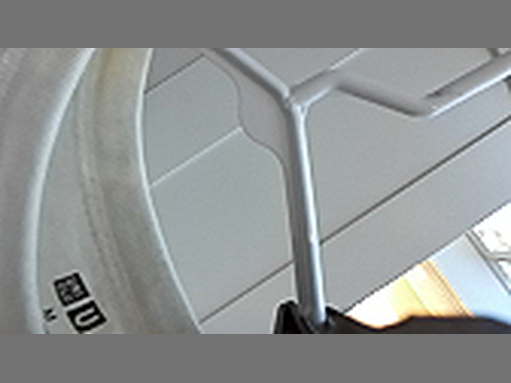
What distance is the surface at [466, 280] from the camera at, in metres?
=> Approximately 2.51 m
